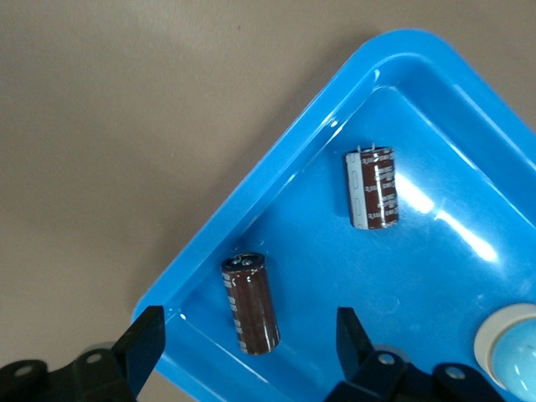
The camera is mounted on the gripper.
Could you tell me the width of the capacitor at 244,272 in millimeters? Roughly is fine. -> 26
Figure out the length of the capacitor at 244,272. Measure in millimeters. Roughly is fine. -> 66
